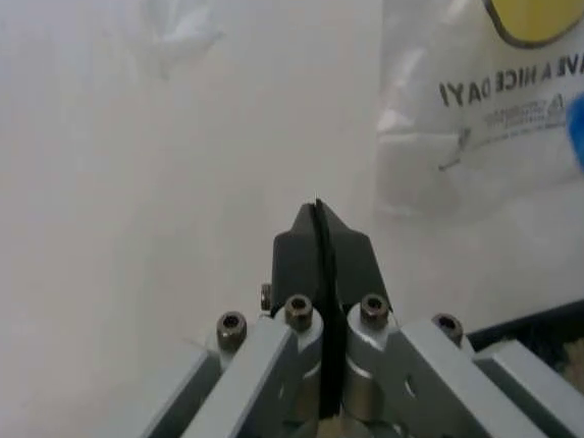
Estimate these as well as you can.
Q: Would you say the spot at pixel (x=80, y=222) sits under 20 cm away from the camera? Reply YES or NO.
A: NO
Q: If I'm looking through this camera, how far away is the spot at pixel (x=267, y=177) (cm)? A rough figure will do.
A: Approximately 33 cm
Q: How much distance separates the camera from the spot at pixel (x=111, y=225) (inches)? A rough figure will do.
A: Approximately 13 in
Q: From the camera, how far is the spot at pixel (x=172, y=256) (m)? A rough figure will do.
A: Approximately 0.34 m
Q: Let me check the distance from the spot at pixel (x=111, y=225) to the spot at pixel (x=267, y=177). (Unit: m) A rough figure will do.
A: Approximately 0.16 m
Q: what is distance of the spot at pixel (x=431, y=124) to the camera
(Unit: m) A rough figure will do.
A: Approximately 0.32 m
